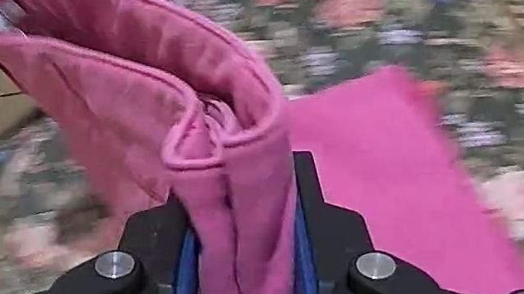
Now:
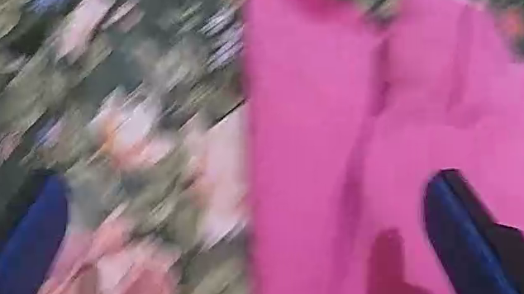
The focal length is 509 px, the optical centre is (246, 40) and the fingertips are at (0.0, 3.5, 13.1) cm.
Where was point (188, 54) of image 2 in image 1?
[75, 190]
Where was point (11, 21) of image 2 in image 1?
out of view
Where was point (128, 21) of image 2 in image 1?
[40, 167]
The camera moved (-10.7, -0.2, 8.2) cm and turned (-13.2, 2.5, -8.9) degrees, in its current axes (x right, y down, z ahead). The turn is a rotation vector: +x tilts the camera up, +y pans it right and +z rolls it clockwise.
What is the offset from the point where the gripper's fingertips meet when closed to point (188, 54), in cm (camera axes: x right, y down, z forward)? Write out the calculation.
Same point in image 1: (75, 190)
Lens distortion: too large to triangulate
Depth by eye ≈ 24.2 cm
Right of the camera = (x - centre x) · depth / focal length = (188 - 246) · 24.2 / 509 = -2.8 cm
Down from the camera = (y - centre y) · depth / focal length = (54 - 40) · 24.2 / 509 = 0.7 cm
Offset = (right, down, depth) - fingertips = (-2.8, 0.7, 24.2) - (0.0, 3.5, 13.1) = (-2.8, -2.8, 11.1) cm
Between the fingers? no
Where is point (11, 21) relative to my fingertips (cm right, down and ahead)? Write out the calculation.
Same point in image 1: out of view, so can't triangulate
Depth by eye ≈ 32.1 cm
Right of the camera ≈ -16.0 cm
Down from the camera ≈ -1.3 cm
Offset = (right, down, depth) - fingertips = (-16.0, -1.3, 32.1) - (0.0, 3.5, 13.1) = (-16.0, -4.8, 19.0) cm
Between the fingers? no
